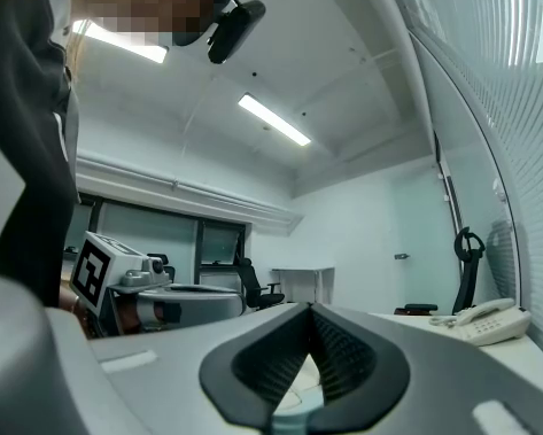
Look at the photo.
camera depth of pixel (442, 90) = 1.9 feet
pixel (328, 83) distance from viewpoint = 6.9 feet
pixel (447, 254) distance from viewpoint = 5.0 feet
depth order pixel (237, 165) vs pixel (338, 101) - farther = pixel (237, 165)
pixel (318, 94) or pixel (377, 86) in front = pixel (377, 86)
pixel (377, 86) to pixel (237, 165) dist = 9.3 feet
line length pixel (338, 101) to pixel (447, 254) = 9.5 feet
